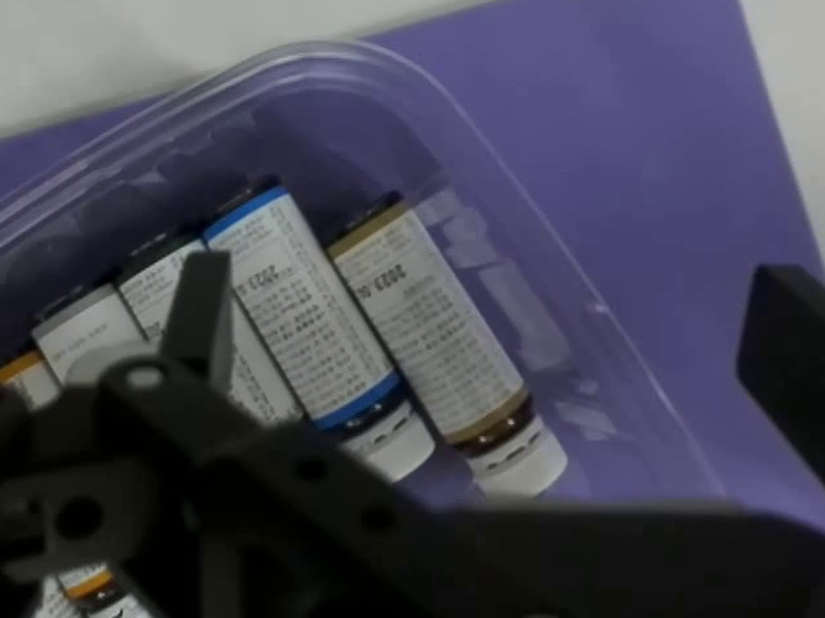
What gripper opening do I need for the blue-banded bottle at (x=301, y=304)? -> Approximately 2.4 cm.
Sanity check: how long is the blue-banded bottle at (x=301, y=304) really? -> Approximately 7.5 cm.
Range to the brown-banded bottle at (x=433, y=323)? -> Approximately 22.6 cm.
